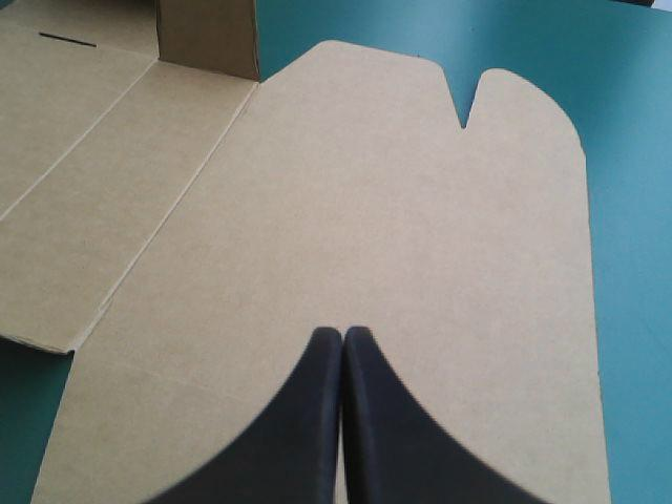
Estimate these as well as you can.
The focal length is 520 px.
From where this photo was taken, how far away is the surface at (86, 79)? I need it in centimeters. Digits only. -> 44.4
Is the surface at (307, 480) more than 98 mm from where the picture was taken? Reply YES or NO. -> NO
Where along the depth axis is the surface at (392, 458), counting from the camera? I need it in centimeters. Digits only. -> 7.0
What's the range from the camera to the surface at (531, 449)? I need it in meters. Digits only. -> 0.271
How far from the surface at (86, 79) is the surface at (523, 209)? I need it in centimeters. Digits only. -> 37.2
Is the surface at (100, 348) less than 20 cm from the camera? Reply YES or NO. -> NO
